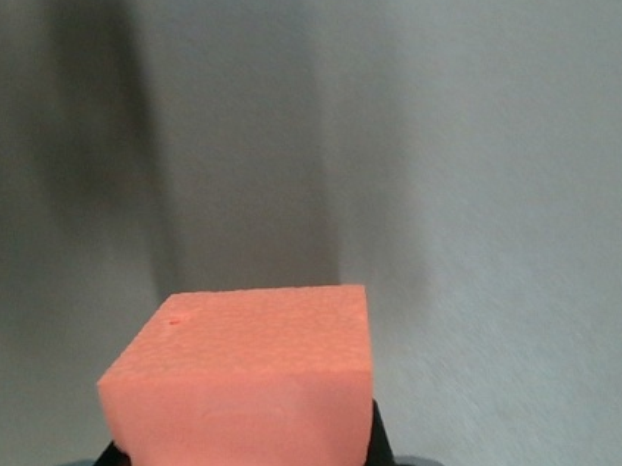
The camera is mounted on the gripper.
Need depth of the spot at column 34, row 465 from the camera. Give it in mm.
233 millimetres
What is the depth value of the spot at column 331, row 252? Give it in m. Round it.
0.21 metres
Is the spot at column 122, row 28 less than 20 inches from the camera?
yep
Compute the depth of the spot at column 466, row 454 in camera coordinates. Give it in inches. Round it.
8 inches
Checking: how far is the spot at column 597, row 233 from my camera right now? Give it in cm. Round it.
20 centimetres
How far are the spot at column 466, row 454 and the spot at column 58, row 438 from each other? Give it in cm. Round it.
16 centimetres
